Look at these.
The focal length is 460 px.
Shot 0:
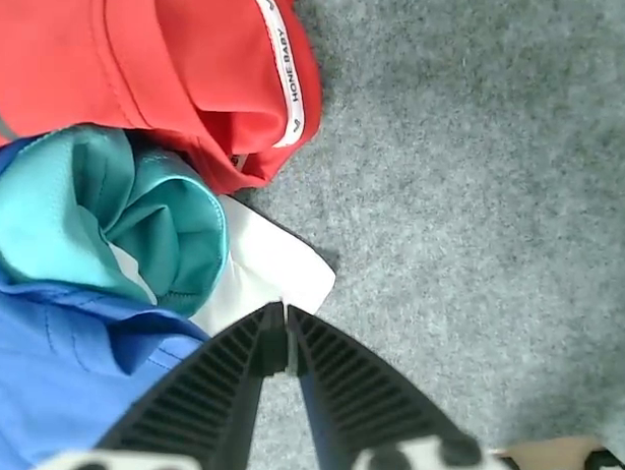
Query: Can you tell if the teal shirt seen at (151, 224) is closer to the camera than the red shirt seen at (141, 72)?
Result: No
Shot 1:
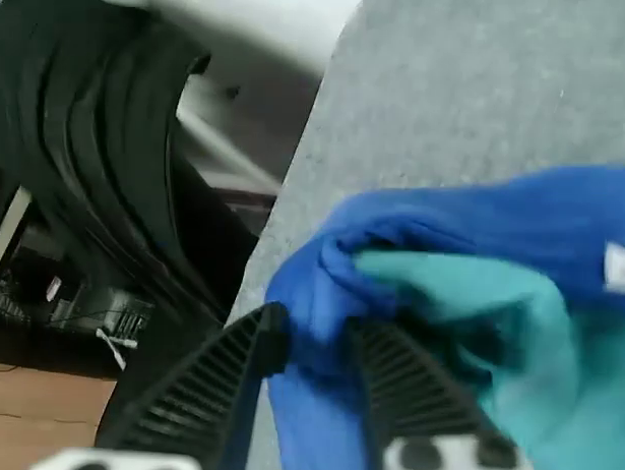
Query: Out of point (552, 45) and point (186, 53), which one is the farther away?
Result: Point (186, 53)
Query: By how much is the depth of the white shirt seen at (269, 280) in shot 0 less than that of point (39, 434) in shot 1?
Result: 954 millimetres
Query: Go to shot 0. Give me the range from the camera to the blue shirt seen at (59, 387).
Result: 165 millimetres
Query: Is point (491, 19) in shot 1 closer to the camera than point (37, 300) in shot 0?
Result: No
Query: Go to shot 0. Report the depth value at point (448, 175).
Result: 222 millimetres
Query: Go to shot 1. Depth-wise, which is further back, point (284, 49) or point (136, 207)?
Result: Point (284, 49)
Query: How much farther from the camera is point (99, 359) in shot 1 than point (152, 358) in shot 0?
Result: 1305 millimetres
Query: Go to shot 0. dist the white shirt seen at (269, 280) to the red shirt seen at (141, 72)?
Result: 129 millimetres
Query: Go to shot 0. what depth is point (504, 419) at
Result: 246 millimetres
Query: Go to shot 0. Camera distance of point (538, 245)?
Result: 225 millimetres
